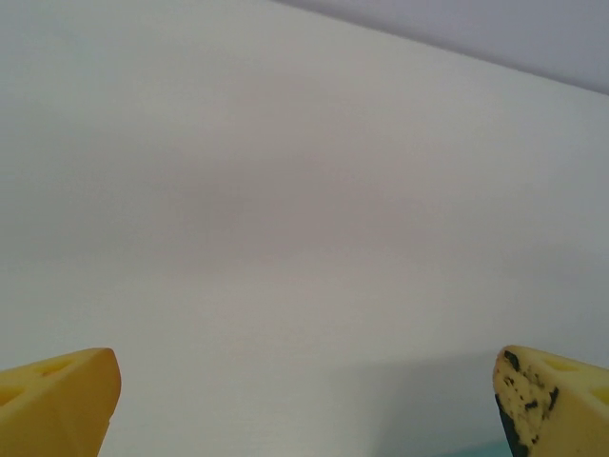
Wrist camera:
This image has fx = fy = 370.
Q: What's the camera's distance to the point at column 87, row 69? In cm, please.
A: 30.9 centimeters
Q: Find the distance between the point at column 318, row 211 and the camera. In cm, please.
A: 32.6 centimeters
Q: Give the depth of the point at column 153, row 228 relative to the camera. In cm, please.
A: 27.4 centimeters
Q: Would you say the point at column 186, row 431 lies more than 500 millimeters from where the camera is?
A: no
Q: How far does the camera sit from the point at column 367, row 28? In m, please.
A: 0.458 meters
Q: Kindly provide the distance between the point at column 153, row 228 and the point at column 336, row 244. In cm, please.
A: 14.6 centimeters
